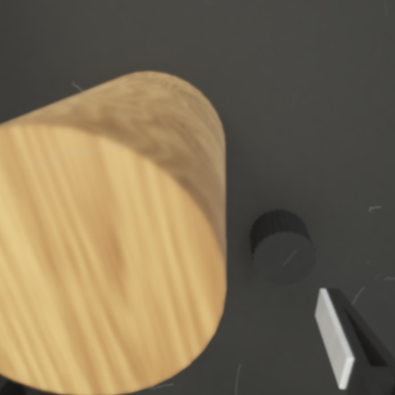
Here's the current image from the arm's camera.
Seen from the camera, the point at column 283, row 274 lies at a depth of 10cm.
For the point at column 376, row 95 versus the cylinder at column 81, row 239, closer to the camera is the cylinder at column 81, row 239.
The point at column 6, row 134 sits 4cm from the camera.
The actual distance between the point at column 218, row 25 and the point at column 6, row 134 is close to 7cm.
Seen from the camera, the point at column 315, row 70 lies at a depth of 9cm.
The picture puts the point at column 17, row 44 at a depth of 10cm.
